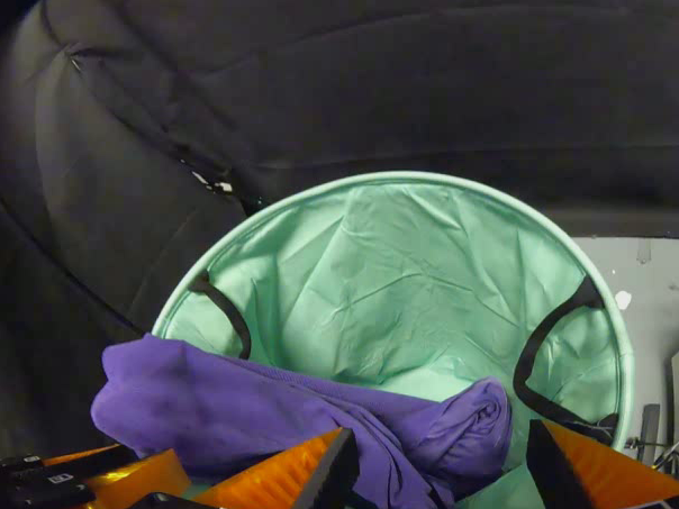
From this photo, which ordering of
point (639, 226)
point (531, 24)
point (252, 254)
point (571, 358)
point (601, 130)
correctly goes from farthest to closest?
point (639, 226), point (601, 130), point (531, 24), point (252, 254), point (571, 358)

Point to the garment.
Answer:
(238, 406)

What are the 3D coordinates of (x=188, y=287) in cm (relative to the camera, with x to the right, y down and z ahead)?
(-14.6, 3.1, 32.2)

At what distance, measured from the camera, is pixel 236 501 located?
86 millimetres

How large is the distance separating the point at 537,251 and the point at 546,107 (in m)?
0.493

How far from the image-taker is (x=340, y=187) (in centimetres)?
35.0

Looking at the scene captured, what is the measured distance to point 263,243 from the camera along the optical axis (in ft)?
1.205

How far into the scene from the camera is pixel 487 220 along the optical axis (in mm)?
312

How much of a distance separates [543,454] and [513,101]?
68.9 centimetres

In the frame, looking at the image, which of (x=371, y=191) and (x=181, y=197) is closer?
(x=371, y=191)

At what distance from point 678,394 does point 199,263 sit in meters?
0.777

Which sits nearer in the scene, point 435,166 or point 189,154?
point 435,166

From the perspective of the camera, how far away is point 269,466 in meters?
0.112

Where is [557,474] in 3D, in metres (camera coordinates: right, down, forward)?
(0.071, 0.088, 0.086)

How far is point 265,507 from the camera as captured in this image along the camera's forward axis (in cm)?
8.5

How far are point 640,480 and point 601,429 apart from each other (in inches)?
4.66

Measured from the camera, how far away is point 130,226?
77.9 cm

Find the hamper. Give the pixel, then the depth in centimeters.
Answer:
[386,176], 33.8 centimeters

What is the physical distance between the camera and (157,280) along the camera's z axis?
864mm
